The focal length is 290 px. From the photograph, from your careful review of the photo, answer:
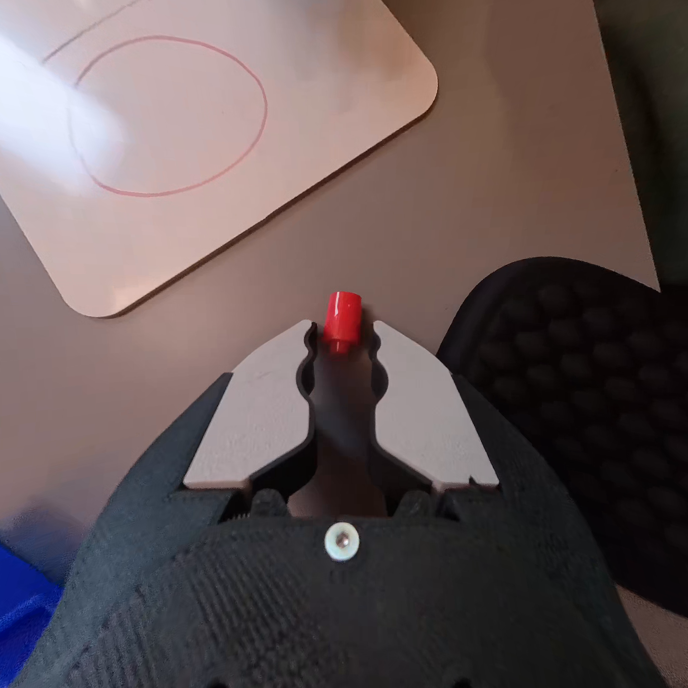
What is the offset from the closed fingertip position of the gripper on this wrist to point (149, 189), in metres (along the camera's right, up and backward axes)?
(-0.104, 0.074, -0.010)

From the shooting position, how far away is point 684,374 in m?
0.13

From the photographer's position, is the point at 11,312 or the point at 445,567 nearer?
the point at 445,567

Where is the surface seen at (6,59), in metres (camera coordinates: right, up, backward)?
(-0.188, 0.158, -0.161)

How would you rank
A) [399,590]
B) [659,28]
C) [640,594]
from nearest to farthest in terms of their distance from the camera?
1. [399,590]
2. [640,594]
3. [659,28]

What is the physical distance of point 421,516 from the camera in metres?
0.06

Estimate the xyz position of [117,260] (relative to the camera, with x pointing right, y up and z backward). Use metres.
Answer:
(-0.119, 0.044, -0.151)

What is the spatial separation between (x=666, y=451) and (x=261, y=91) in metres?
0.27

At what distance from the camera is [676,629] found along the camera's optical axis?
5.22 inches

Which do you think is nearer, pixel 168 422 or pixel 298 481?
pixel 298 481

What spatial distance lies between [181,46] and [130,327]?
160 mm

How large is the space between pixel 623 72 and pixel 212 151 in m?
0.23

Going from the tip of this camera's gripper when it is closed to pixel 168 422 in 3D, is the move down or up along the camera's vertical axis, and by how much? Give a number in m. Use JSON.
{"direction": "down", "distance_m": 0.048}

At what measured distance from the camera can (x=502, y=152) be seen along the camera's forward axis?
157mm

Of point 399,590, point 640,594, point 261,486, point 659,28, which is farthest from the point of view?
point 659,28

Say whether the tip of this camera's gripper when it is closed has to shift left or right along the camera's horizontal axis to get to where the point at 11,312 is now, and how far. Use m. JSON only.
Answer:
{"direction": "left", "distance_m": 0.171}

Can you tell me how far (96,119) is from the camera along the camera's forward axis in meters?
0.16

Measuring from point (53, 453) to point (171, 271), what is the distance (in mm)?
106

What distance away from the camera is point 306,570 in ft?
0.15

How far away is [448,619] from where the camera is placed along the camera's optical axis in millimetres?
42

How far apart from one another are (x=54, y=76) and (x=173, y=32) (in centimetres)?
7.0

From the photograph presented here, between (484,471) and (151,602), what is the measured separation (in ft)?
0.21

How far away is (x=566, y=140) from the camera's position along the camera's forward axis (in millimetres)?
158

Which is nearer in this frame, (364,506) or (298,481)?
(298,481)

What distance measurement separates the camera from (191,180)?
0.15m

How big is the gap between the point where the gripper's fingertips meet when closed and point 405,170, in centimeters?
9.2

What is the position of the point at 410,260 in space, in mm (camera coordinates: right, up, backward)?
(35, 44, -152)
